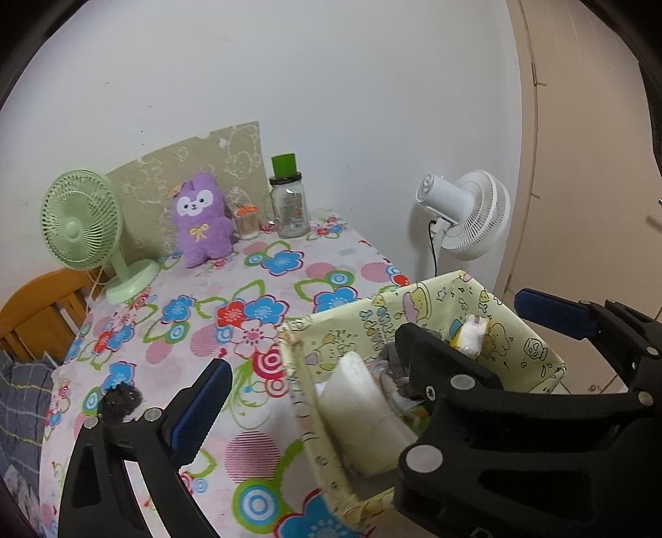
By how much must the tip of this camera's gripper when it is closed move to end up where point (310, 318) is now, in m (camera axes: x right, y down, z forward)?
(-0.019, -0.011, 0.075)

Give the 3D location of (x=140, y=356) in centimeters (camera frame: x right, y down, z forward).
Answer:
(-30.3, 10.6, 30.5)

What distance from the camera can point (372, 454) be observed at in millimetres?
148

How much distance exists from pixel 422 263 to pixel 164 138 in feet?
3.15

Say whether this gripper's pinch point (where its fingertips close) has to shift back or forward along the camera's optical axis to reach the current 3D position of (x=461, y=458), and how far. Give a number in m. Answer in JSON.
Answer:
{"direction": "back", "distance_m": 0.092}

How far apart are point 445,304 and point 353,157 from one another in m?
0.56

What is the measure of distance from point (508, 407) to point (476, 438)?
0.01 m

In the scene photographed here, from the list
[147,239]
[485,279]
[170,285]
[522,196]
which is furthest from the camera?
[485,279]

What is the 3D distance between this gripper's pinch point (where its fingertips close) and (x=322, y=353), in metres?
0.10

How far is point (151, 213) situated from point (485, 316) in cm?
73.5

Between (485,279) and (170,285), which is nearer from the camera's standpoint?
(170,285)

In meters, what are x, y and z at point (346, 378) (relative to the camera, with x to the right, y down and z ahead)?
(0.009, 0.063, 0.173)

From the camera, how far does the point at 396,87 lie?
1.812 feet

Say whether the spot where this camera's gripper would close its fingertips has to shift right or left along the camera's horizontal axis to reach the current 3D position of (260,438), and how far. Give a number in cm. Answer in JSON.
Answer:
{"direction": "left", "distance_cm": 7.3}

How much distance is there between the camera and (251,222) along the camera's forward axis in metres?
0.58

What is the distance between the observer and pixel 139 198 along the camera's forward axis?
49.1 centimetres

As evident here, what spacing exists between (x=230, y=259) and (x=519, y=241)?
118.4cm

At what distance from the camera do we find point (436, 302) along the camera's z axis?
0.24 m

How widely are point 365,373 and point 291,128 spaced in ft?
2.02

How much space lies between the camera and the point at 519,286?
1.01 metres

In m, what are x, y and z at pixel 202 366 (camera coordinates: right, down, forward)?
(-0.171, 0.101, 0.292)

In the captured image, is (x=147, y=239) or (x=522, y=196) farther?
(x=522, y=196)

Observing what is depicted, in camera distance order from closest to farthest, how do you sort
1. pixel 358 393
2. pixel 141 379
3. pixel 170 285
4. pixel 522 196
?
pixel 358 393 → pixel 141 379 → pixel 170 285 → pixel 522 196

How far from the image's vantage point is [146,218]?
52.5cm

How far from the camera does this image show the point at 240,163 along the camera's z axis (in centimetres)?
55.6

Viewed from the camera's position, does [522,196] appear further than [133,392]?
Yes

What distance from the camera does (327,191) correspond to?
0.68m
